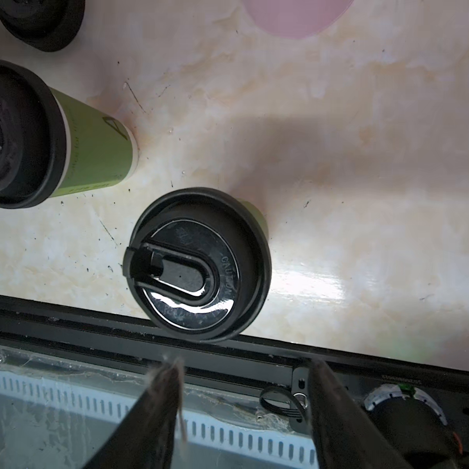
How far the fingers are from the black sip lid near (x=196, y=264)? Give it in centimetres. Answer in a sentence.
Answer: The separation between the fingertips and the black sip lid near (x=196, y=264) measures 6.1 centimetres.
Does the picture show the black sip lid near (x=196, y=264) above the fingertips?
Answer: Yes.
